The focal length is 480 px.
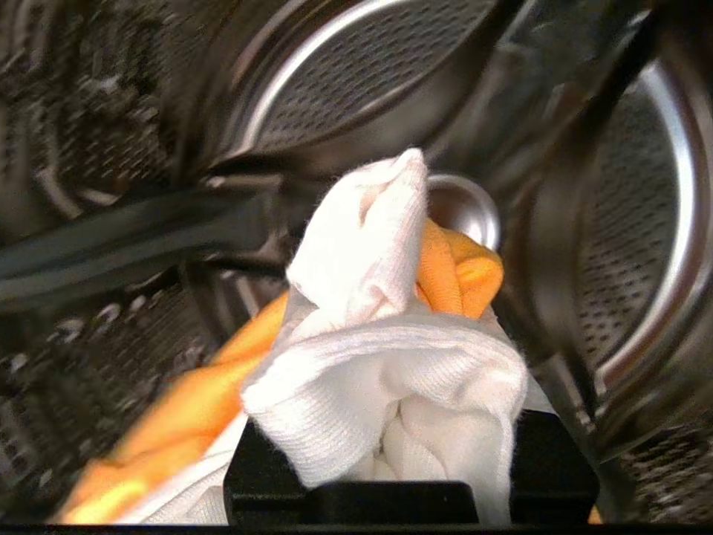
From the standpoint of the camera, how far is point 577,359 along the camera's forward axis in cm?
52.5

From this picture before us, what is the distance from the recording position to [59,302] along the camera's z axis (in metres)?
0.36

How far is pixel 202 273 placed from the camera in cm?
53.6

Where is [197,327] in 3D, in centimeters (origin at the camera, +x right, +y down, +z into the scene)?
(-17.7, 6.6, 52.4)

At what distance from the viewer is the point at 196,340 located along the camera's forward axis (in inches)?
20.13

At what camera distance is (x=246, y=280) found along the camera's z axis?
1.868ft

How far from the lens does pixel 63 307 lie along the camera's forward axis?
1.216ft

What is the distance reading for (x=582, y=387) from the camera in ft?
1.68

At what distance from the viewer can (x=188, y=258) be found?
50.8 centimetres

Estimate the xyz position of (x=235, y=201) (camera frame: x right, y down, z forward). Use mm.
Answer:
(-134, -73, 526)

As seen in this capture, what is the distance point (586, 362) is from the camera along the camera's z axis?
0.52 m

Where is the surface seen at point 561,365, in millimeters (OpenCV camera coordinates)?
(223, 108, 530)
